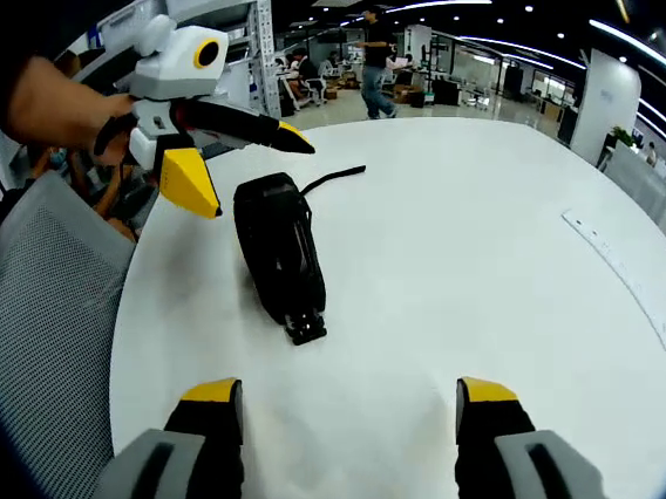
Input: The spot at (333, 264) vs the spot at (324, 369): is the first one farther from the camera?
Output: Yep
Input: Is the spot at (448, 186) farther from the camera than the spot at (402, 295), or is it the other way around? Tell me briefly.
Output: The more distant is the spot at (448, 186).
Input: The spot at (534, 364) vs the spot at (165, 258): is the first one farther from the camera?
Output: Nope
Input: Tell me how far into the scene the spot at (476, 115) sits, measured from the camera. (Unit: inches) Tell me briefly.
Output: Close to 131.3 inches.
